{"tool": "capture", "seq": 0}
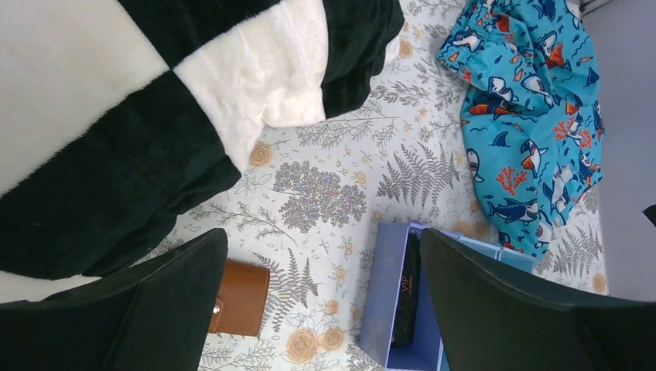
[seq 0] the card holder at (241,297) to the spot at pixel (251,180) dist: 133 mm.
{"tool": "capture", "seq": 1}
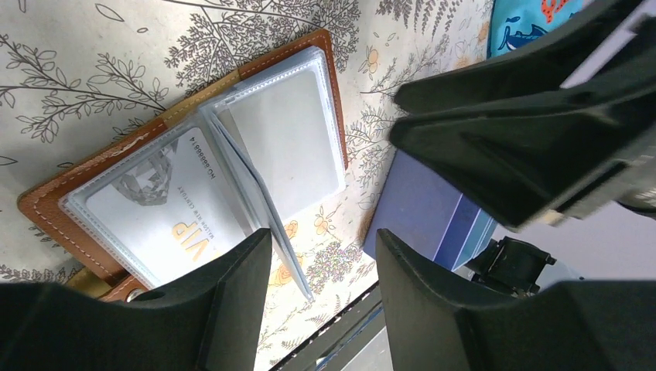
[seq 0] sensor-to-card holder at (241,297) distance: 352 mm.
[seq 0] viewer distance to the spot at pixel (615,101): 684 mm.
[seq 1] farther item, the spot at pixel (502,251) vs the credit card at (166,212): The spot at pixel (502,251).
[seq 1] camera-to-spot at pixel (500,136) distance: 150 mm.
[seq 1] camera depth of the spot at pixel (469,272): 526 mm.
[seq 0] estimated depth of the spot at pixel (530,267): 471 mm.
